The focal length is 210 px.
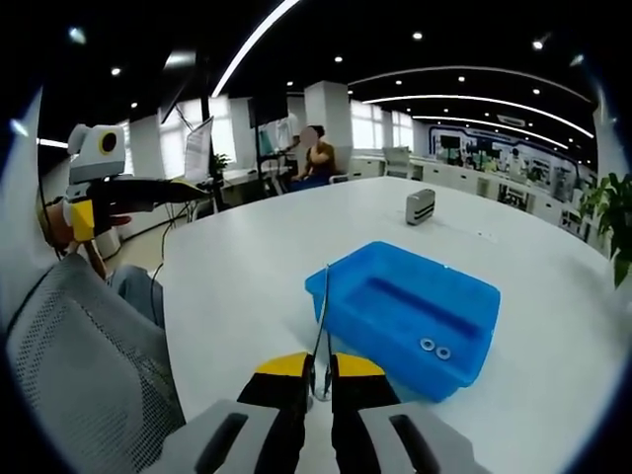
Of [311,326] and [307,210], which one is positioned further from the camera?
[307,210]

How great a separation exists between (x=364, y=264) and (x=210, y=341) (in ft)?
0.65

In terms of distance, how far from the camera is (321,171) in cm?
204.4

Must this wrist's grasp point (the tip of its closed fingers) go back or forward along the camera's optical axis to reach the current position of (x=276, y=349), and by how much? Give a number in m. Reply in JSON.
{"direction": "forward", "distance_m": 0.058}

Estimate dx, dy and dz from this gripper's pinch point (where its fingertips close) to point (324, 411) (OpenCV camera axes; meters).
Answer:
(0.000, 0.060, 0.000)

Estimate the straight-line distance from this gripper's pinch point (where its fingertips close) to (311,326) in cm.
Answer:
8.5

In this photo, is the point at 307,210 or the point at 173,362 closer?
the point at 173,362

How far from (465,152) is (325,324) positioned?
6426mm

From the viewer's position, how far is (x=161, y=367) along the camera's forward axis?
0.506 ft

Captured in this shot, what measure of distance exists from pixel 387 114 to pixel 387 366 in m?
6.78

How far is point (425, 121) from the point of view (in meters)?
5.17

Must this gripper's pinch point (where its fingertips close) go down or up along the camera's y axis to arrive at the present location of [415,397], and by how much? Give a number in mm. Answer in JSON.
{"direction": "down", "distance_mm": 55}

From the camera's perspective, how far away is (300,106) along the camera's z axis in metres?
4.11

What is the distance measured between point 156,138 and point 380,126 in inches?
223.60

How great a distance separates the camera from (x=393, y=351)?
5.18 inches

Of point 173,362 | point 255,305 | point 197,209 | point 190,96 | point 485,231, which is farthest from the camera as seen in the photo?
point 190,96

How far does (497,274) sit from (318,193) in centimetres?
65.2

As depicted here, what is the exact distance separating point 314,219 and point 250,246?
0.589 feet

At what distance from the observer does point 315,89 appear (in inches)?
125.04

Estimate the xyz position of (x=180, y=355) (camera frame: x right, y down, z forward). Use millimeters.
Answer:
(-148, 110, 167)

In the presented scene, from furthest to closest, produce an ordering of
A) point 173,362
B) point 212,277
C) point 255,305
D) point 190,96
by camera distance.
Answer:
point 190,96 → point 212,277 → point 255,305 → point 173,362

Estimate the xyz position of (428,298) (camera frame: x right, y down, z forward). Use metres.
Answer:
(0.125, 0.053, 0.211)

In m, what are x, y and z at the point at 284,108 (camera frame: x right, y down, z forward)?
(-0.292, -1.243, 1.469)

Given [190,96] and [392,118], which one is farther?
[392,118]

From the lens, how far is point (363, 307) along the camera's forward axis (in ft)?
0.74

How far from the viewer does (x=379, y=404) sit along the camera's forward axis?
5.5 centimetres

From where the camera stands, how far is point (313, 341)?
191 mm
